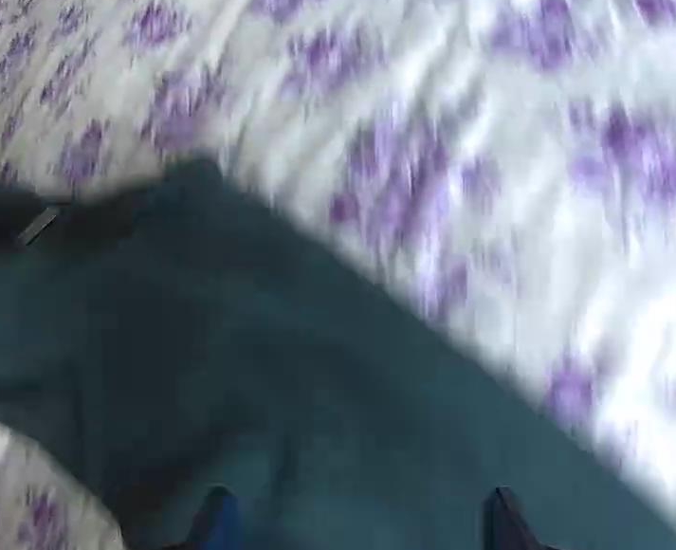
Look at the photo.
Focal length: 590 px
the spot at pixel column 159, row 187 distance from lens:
26.5 cm
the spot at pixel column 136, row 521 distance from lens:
20.9 cm
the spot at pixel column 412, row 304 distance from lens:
19.0 cm
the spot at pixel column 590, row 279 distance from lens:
16.6 cm
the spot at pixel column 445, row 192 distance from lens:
20.0 cm
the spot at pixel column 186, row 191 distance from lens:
25.5 cm
